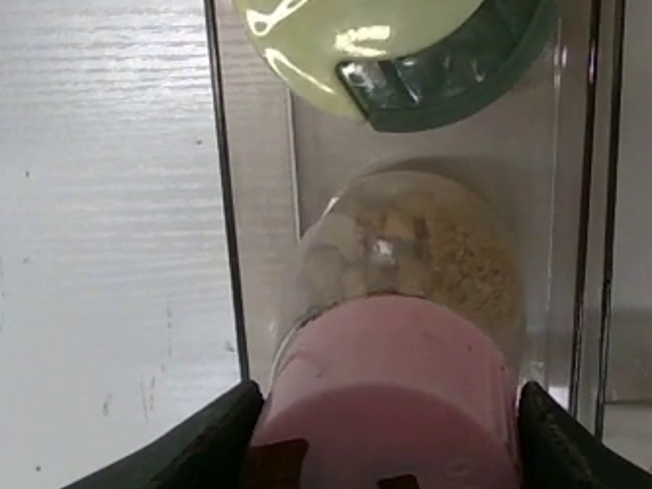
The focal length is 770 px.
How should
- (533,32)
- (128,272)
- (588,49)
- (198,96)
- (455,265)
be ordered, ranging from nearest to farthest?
(533,32) < (455,265) < (588,49) < (198,96) < (128,272)

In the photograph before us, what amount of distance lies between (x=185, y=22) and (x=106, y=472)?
15.0cm

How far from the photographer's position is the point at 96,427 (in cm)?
26.6

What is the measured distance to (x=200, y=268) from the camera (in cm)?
24.2

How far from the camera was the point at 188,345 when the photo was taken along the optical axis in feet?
0.823

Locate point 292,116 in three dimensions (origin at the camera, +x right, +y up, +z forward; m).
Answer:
(-0.009, 0.036, 0.224)

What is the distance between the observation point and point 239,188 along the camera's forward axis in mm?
233

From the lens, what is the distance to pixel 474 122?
0.707 ft

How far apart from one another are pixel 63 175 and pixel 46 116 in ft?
0.057

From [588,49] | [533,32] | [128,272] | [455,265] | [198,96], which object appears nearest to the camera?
[533,32]

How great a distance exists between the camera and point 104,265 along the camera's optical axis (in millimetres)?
247

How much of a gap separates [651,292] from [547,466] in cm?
13.5

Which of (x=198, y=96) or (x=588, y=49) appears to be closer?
(x=588, y=49)

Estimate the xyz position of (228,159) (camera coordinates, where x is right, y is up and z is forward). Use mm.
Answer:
(-28, 24, 231)

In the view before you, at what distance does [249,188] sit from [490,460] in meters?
0.136

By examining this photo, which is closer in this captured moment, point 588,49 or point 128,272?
point 588,49

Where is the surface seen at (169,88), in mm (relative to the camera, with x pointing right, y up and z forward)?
(-44, 44, 228)

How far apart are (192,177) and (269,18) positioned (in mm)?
129

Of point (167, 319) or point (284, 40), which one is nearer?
point (284, 40)

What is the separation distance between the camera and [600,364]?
0.753ft

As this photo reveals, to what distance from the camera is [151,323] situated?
25.1 centimetres

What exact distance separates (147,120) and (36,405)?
0.107 meters

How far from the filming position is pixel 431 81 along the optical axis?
4.26 inches
